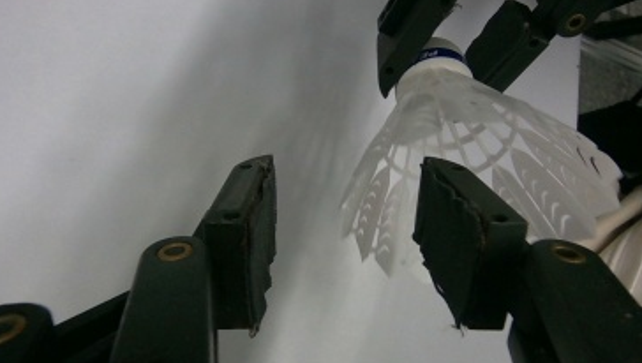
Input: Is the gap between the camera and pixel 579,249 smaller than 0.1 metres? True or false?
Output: True
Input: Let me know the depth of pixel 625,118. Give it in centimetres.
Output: ~38.9 centimetres
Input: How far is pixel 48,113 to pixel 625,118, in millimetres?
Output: ~487 millimetres
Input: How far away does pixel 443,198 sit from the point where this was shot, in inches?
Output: ~3.4 inches
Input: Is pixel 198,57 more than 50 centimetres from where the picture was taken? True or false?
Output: False
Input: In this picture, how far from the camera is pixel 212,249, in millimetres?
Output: ~74 millimetres
